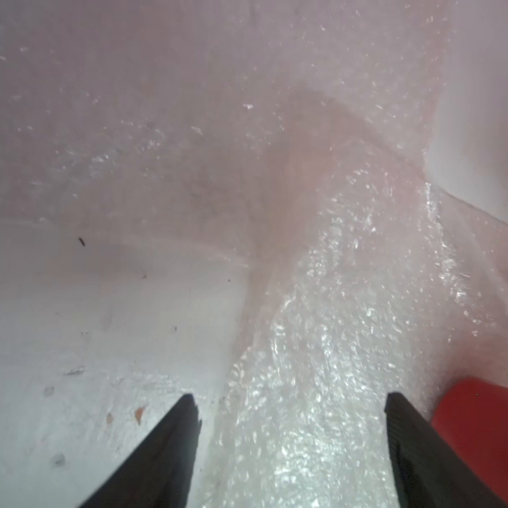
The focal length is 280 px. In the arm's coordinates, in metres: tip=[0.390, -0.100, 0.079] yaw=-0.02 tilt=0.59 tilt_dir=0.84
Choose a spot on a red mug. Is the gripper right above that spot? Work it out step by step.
Red mug: at (507, 440)
Spot straight below the gripper: (242, 347)
Offset right in the image ~ 0.140 m
Offset up in the image ~ -0.052 m
Image right, in the arm's axes = (cos(yaw), sin(yaw)) = (cos(-0.02), sin(-0.02)) = (1.000, -0.020)
Image up, in the arm's axes = (-sin(yaw), cos(yaw)) = (0.020, 1.000)
Move = offset right * image right + offset up * image up = 0.140 * (1.000, -0.020) + (-0.052) * (0.020, 1.000) = (0.139, -0.055) m
Goal = tip + move = (0.390, -0.100) + (0.139, -0.055) = (0.529, -0.155) m
Distance to move = sqrt(0.139**2 + (-0.055)**2) = 0.149 m
Lined up (within 0.02 m)? 0.149 >= 0.02, so no
